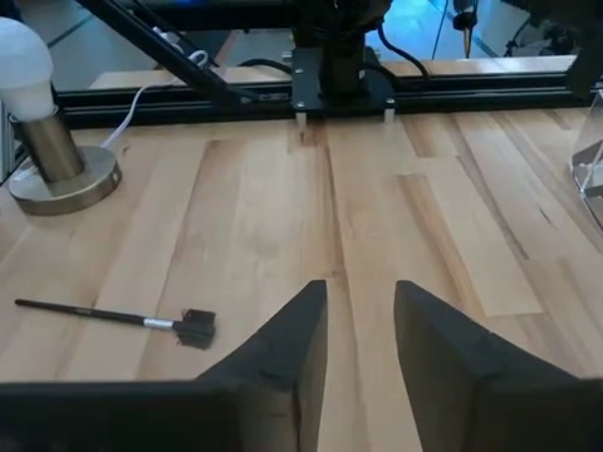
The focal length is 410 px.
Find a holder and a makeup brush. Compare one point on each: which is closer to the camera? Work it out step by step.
Holder: pixel (68, 176), depth ≈ 37.6 cm
Makeup brush: pixel (194, 328), depth ≈ 27.1 cm
Comparison: 27.1 < 37.6
Answer: makeup brush
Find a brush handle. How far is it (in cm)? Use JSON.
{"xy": [121, 318], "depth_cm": 27.9}
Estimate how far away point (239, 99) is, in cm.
49.1
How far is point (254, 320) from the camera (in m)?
0.281
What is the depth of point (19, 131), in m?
0.349
